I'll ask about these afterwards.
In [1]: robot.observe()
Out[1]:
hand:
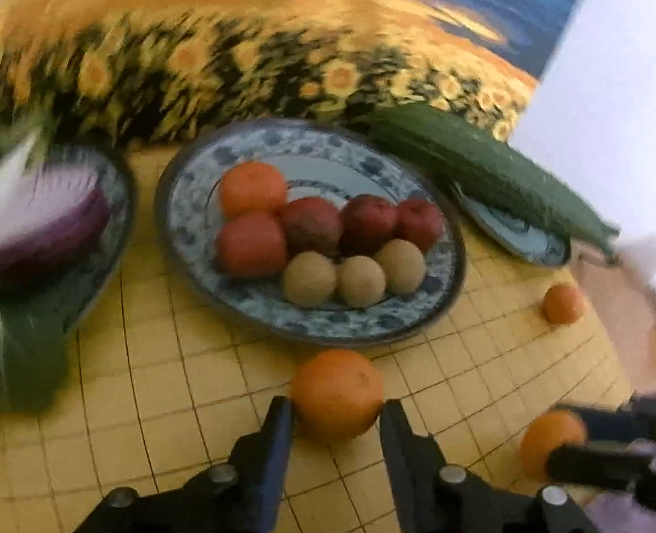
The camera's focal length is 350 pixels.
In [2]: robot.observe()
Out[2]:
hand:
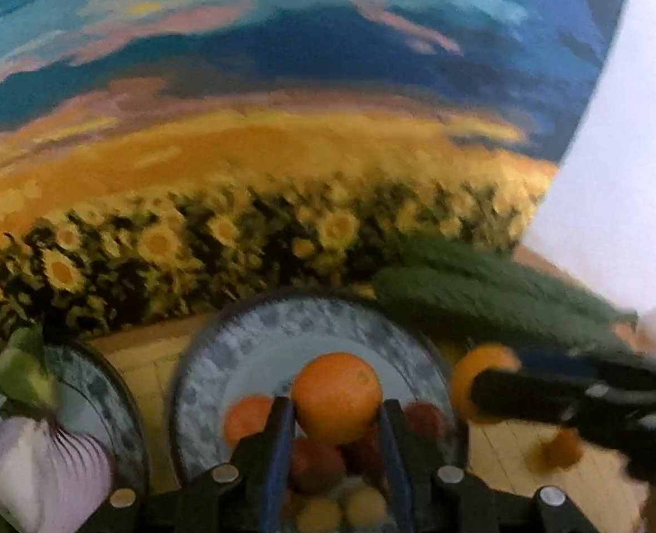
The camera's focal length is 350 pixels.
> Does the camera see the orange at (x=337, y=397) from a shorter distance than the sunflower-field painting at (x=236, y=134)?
Yes
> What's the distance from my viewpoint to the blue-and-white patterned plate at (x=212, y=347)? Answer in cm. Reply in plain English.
19.1 cm.
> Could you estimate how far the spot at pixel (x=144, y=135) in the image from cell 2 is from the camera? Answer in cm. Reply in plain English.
Somewhere near 13.2 cm.
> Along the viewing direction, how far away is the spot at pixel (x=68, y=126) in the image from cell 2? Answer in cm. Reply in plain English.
Roughly 11.1 cm.
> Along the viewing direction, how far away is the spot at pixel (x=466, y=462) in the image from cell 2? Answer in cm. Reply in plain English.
Roughly 16.2 cm from the viewpoint.
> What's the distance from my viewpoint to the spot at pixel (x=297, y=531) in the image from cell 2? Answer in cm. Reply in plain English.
The camera is 13.4 cm from the spot at pixel (x=297, y=531) in the image from cell 2.
